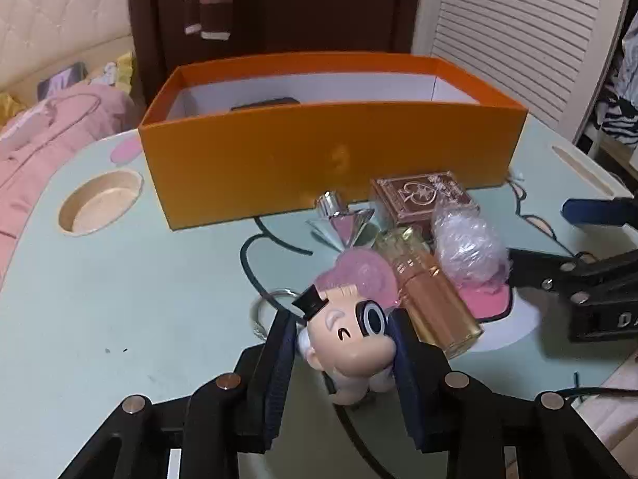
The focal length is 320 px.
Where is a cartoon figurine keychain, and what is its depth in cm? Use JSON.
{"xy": [345, 340], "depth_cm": 9.8}
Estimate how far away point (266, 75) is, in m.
0.238
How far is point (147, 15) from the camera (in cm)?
53.3
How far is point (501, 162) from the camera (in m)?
0.208
